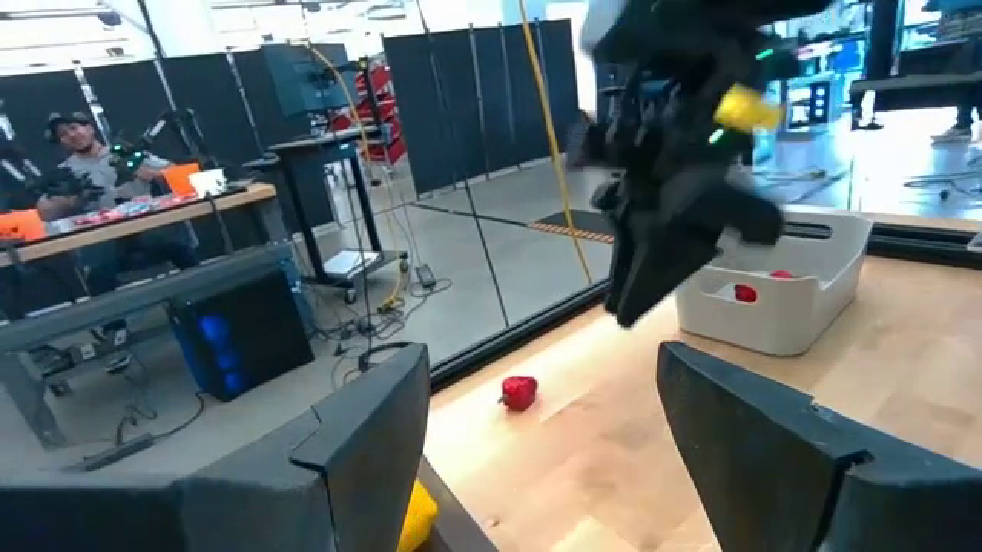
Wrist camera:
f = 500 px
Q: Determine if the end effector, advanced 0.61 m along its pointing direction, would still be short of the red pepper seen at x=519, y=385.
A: no
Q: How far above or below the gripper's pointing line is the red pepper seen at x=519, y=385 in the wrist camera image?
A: That's 0.187 m down, gripper frame.
